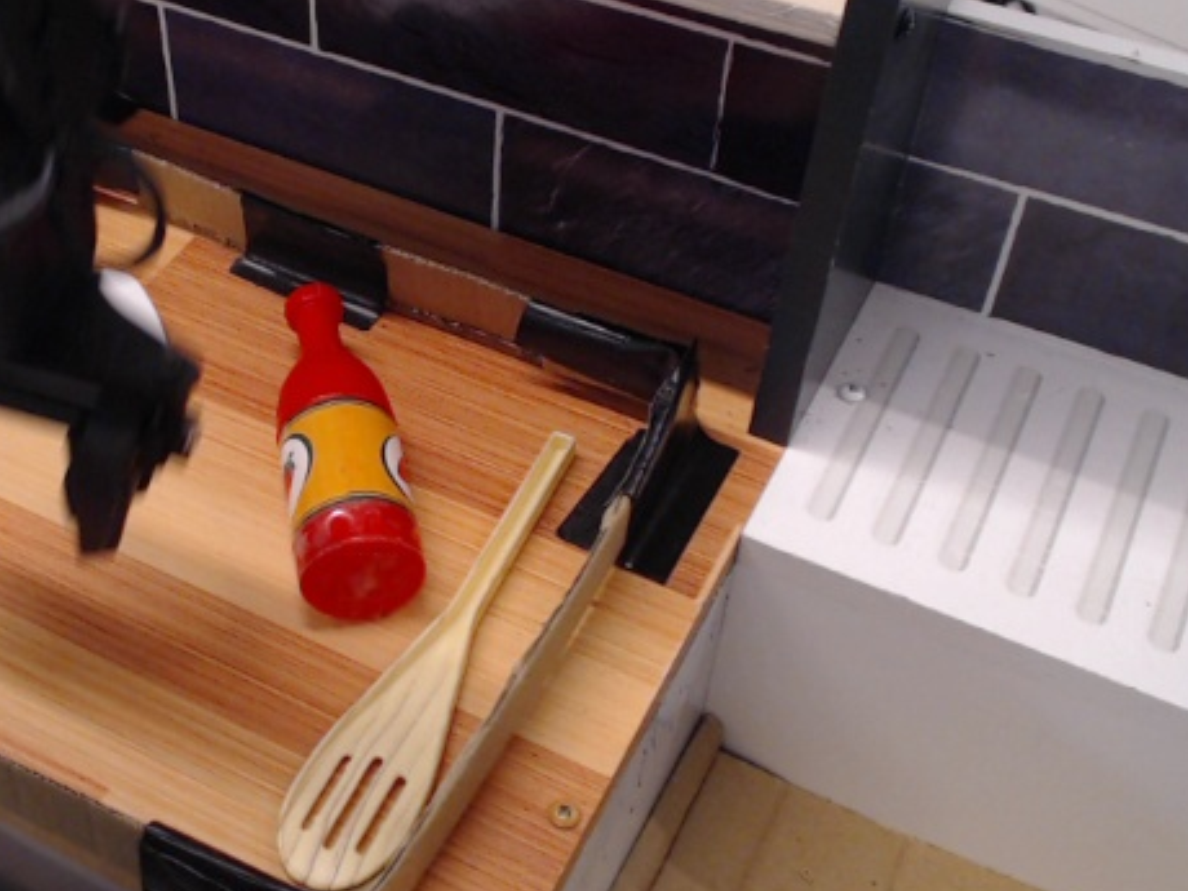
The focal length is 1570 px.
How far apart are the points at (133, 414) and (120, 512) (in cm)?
3.0
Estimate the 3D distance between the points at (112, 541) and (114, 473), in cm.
3.2
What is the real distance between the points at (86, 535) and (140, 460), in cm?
3.3
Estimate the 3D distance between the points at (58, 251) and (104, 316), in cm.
1.8
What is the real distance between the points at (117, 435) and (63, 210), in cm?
5.1
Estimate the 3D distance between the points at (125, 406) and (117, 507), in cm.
2.9
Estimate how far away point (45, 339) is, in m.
0.347
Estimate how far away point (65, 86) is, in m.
0.298
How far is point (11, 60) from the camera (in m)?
0.275
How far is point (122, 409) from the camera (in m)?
0.353
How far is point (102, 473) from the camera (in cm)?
35.8
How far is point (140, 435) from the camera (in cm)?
35.7
